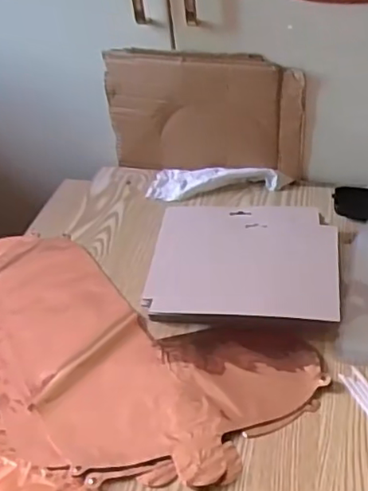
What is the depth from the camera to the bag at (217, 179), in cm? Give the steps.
Opposite edges: (149, 186), (293, 180)
Physical span parallel to the image plane: about 20.6 cm
Span in the image = sqrt((293 - 149)^2 + (186 - 180)^2) = 144 px
Focal length: about 580 px
Depth = focal length * physical span / span in the image = 580 * 20.6 / 144 = 83.0 cm
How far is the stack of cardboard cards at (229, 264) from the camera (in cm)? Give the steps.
Opposite edges: (150, 263), (339, 266)
Physical span parallel to the image plane: about 21.7 cm
Span in the image = sqrt((339 - 150)^2 + (266 - 263)^2) = 189 px
Depth = focal length * physical span / span in the image = 580 * 21.7 / 189 = 66.6 cm
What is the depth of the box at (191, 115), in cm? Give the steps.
Opposite edges: (108, 108), (305, 119)
Physical span parallel to the image plane: about 27.3 cm
Span in the image = sqrt((305 - 108)^2 + (119 - 108)^2) = 197 px
Depth = focal length * physical span / span in the image = 580 * 27.3 / 197 = 80.4 cm
